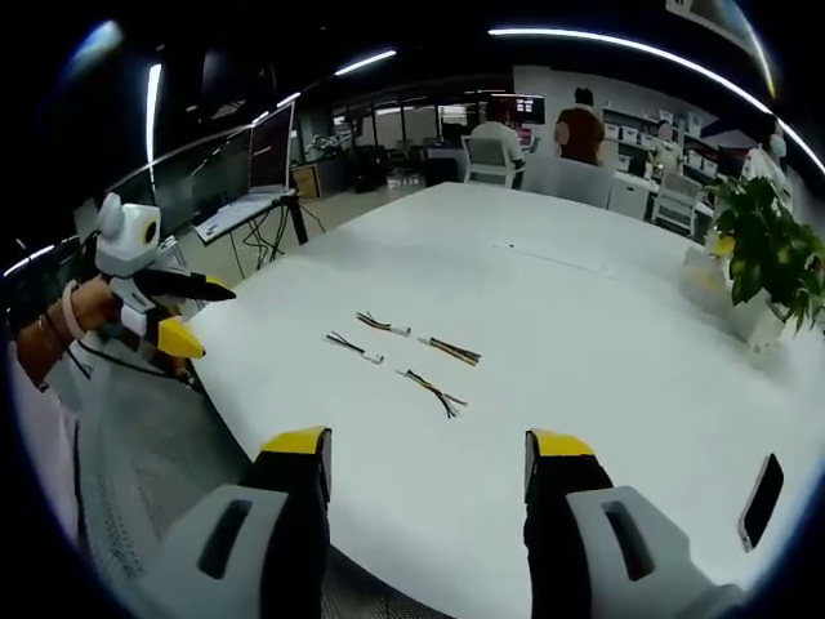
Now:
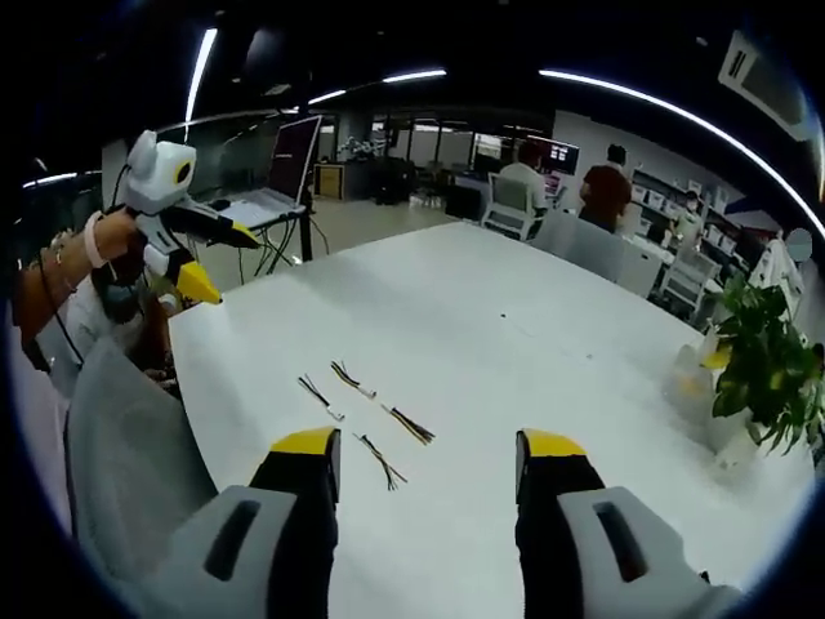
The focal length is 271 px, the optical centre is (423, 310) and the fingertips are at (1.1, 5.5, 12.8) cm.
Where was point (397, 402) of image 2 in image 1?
[432, 333]
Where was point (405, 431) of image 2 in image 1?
[449, 357]
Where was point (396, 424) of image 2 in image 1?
[438, 353]
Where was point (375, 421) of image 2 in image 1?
[416, 354]
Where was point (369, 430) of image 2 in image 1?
[412, 363]
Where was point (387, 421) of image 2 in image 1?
[428, 351]
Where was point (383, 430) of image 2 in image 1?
[427, 360]
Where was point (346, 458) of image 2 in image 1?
[393, 395]
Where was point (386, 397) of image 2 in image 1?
[420, 331]
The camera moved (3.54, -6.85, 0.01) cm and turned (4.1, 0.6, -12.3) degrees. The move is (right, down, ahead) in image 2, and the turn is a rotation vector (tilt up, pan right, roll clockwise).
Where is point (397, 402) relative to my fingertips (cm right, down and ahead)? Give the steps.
Match in image 1: (432, 333)
Lens distortion: too large to triangulate
Depth by eye: about 35.6 cm
Right of the camera: about -3.5 cm
Down from the camera: about 12.8 cm
From the fingertips = (right, down, depth) - fingertips = (-3.5, 12.8, 35.6) - (1.1, 5.5, 12.8) = (-4.6, 7.3, 22.8) cm
Would the fingertips close on that exact spot? no
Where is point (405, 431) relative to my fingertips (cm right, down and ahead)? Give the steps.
Match in image 1: (449, 357)
Lens distortion: too large to triangulate
Depth by eye: about 31.9 cm
Right of the camera: about -2.3 cm
Down from the camera: about 15.4 cm
From the fingertips = (right, down, depth) - fingertips = (-2.3, 15.4, 31.9) - (1.1, 5.5, 12.8) = (-3.4, 9.9, 19.1) cm
Would the fingertips close on that exact spot? no
